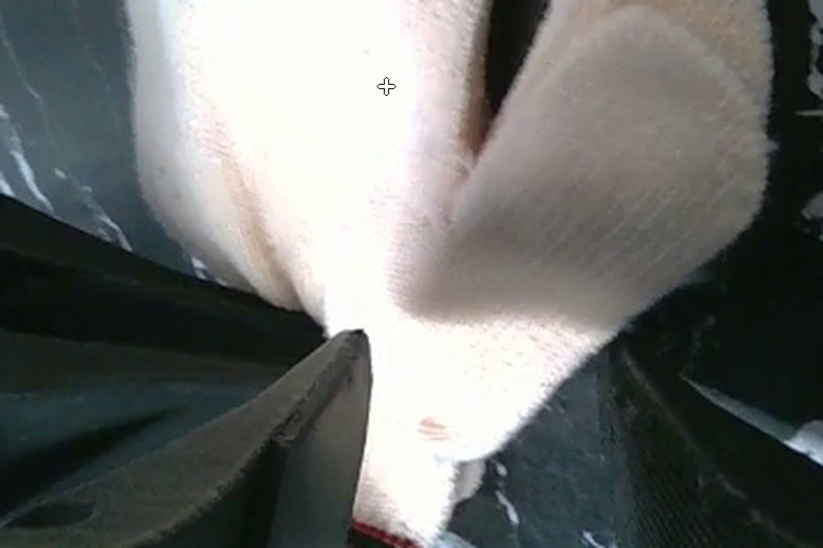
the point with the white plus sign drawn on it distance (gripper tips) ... 5 centimeters
